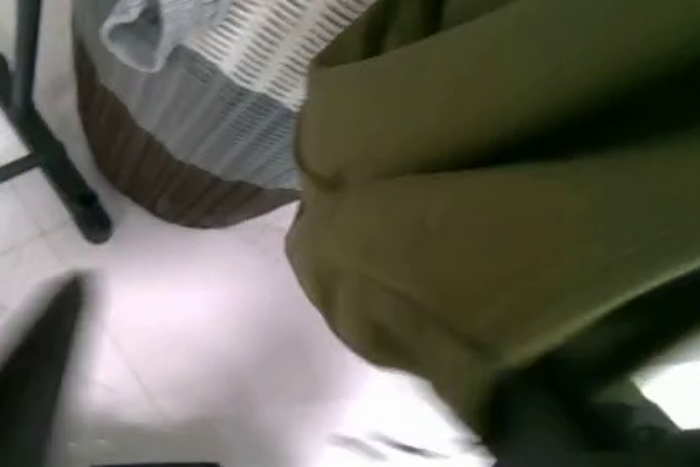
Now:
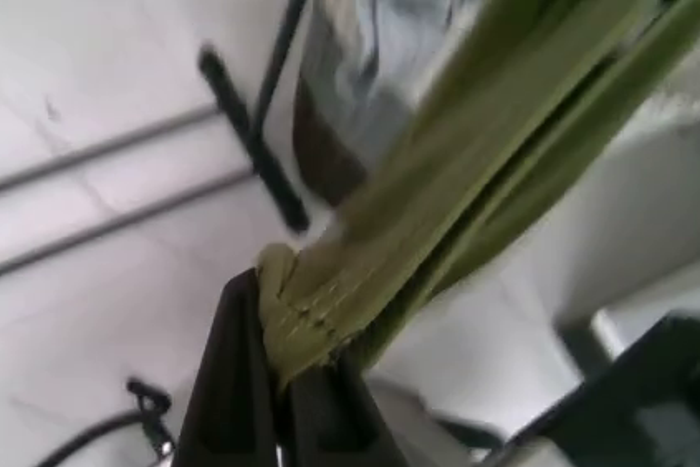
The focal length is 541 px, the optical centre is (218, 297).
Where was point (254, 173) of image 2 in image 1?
[32, 162]
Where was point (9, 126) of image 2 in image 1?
out of view
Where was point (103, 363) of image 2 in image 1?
out of view
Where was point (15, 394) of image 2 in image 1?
out of view
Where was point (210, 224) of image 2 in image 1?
out of view
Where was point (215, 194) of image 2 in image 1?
out of view
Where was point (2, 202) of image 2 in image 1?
out of view
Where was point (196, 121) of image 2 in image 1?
out of view
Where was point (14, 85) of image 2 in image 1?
out of view
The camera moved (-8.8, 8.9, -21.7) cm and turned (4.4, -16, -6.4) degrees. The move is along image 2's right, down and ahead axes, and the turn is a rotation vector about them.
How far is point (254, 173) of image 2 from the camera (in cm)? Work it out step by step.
In image 1: (32, 162)
Lens distortion: small
With the camera's turn undone = (32, 162) rotated by (-4.4, 16, 6.4) degrees = (204, 201)
Shift in x = 204 - 254 = -50 px
Pixels from centre = 204 - 218 = -14 px
Depth = (focal length * move right - pixels from centre * move ahead) / shift = (541 * (-8.8) - (-14) * (-21.7)) / (-50) = (-4760.8 - 303.8) / (-50) = -5064.6 / (-50) = 101.3 cm
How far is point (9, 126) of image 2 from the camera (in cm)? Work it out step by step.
In image 1: out of view, so can't triangulate
Depth: about 97.2 cm
